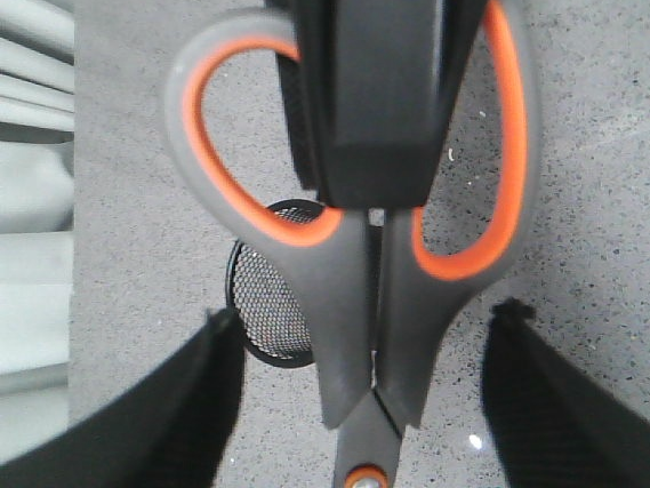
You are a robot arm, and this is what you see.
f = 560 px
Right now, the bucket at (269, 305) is 22.9 cm from the gripper tips.
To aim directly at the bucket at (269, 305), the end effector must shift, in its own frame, down.
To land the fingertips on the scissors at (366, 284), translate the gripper 0.0 cm to the right, 0.9 cm up and 1.2 cm forward.
